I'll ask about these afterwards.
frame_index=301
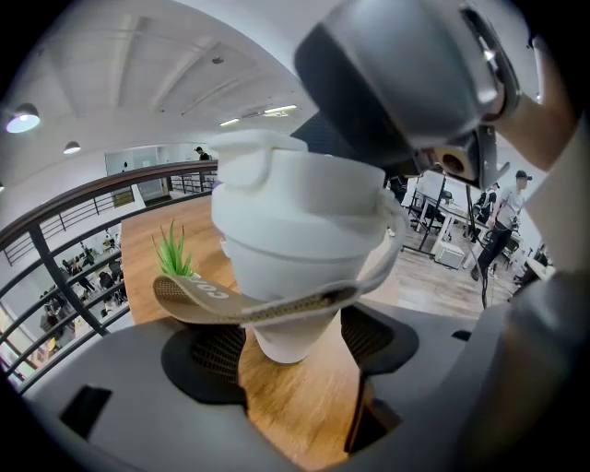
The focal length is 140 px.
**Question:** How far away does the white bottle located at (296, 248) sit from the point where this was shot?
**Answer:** Roughly 3.8 cm.

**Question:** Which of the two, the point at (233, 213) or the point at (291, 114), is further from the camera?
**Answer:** The point at (291, 114).

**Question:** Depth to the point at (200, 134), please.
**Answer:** Roughly 388.0 cm.

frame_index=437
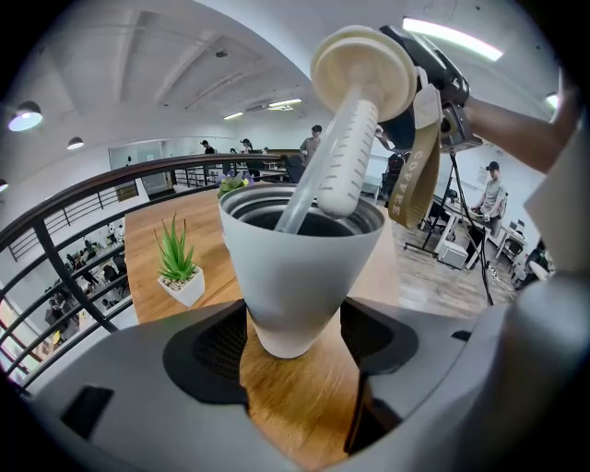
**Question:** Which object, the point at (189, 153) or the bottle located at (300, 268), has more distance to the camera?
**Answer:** The point at (189, 153).

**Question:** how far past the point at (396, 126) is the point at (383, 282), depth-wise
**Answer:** Roughly 11.4 cm.

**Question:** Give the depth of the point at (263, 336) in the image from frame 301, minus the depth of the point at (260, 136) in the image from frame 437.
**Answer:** -435.5 cm.

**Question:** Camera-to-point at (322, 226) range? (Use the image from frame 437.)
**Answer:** Roughly 9.8 cm.

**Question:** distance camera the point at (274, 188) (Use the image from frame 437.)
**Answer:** Roughly 9.6 cm.

